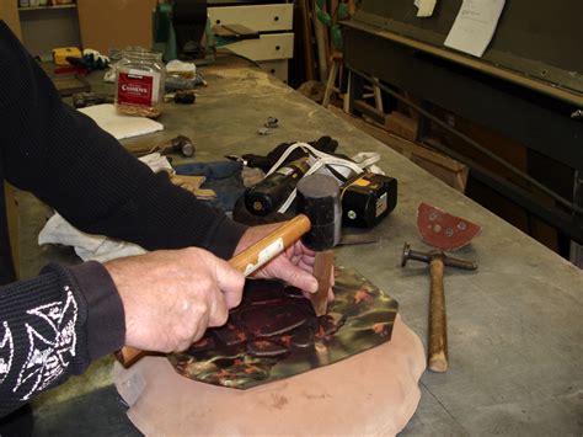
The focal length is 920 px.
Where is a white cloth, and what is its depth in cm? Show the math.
Location: (96, 241)
Opposite edges: (41, 245), (172, 170)
Size in pixels = sqrt((172 - 41)**2 + (245 - 170)**2) = 151 px
True size ~ 23.8 cm
Distance = focal length * true size / size in pixels = 920 * 23.8 / 151 = 145.0 cm
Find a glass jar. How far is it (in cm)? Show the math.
Location: (139, 83)
Opposite edges: (139, 47), (139, 116)
Size in pixels = 116 - 47 = 69 px
True size ~ 15.2 cm
Distance = focal length * true size / size in pixels = 920 * 15.2 / 69 = 202.7 cm
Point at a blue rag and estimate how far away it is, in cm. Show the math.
Location: (218, 180)
Opposite edges: (178, 164), (241, 195)
Size in pixels = sqrt((241 - 178)**2 + (195 - 164)**2) = 70 px
True size ~ 12.8 cm
Distance = focal length * true size / size in pixels = 920 * 12.8 / 70 = 168.2 cm
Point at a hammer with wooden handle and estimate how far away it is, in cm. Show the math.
Location: (244, 266)
Opposite edges: (121, 362), (305, 217)
Size in pixels = sqrt((305 - 121)**2 + (362 - 217)**2) = 234 px
True size ~ 30.3 cm
Distance = focal length * true size / size in pixels = 920 * 30.3 / 234 = 119.1 cm
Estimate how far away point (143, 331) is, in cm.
103.4
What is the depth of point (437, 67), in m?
2.278
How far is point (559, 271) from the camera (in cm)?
141.6
